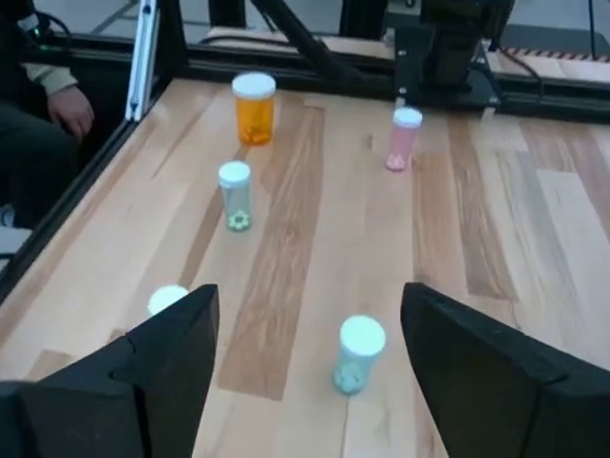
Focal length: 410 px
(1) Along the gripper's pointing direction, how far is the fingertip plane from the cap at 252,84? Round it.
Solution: 0.36 meters.
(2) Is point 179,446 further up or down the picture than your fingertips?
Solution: Down.
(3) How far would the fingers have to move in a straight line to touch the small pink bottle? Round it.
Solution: 0.34 meters.
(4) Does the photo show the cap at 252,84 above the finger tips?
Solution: Yes.
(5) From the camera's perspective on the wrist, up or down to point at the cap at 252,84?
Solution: Up.
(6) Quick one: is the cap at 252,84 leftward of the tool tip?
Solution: Yes.
